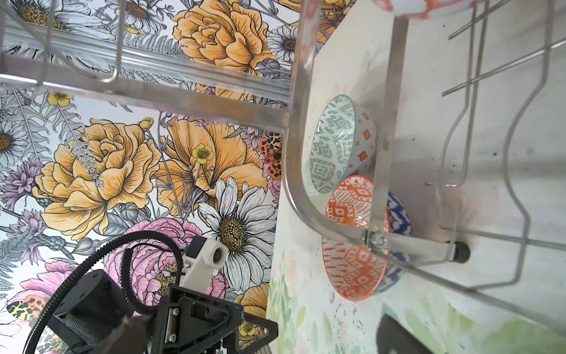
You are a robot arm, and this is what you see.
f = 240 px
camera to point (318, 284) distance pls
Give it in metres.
around 0.407 m
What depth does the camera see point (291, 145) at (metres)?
around 0.165 m
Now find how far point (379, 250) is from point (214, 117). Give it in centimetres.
around 14.0 cm
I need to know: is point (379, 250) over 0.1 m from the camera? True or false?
true
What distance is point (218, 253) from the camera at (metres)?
around 0.310 m
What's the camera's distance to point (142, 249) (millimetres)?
around 657 mm
